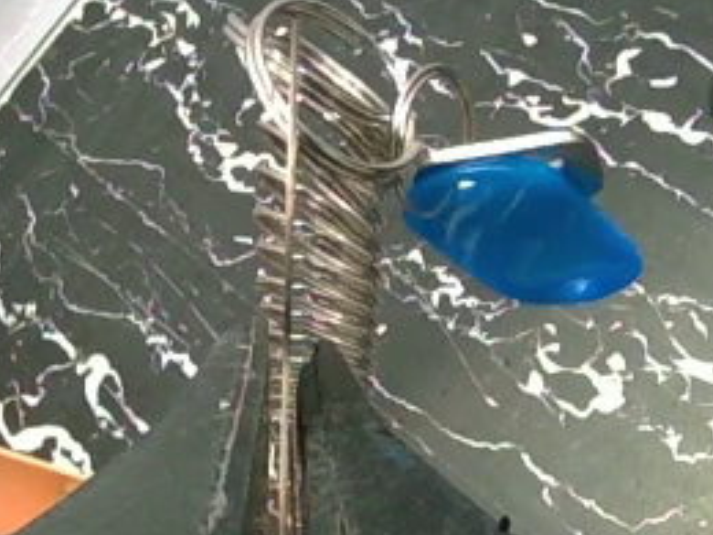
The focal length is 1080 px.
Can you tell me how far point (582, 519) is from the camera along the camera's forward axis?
426 millimetres

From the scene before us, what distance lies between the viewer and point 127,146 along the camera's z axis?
1.889 ft

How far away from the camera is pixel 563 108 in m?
0.492

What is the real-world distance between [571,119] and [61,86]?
296 millimetres

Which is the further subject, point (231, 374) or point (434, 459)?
point (434, 459)

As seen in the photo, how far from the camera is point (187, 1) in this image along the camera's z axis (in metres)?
0.597

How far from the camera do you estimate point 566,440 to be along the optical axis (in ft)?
1.439

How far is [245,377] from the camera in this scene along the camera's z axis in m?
0.120

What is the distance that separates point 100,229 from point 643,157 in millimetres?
276

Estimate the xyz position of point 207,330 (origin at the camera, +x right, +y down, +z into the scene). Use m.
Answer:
(-0.072, 0.030, 0.515)

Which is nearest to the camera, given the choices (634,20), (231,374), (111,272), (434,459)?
(231,374)

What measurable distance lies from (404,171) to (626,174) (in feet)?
1.151

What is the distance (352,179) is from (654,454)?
1.068 feet

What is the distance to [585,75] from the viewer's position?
494 mm

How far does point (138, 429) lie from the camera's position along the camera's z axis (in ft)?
1.676

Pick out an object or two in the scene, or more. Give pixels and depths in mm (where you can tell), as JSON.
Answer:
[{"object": "keyring", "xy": [313, 171]}, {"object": "key", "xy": [516, 231], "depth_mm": 143}]

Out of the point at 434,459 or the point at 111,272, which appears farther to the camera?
the point at 111,272

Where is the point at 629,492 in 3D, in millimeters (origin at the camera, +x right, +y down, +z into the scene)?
(104, 86, 423)
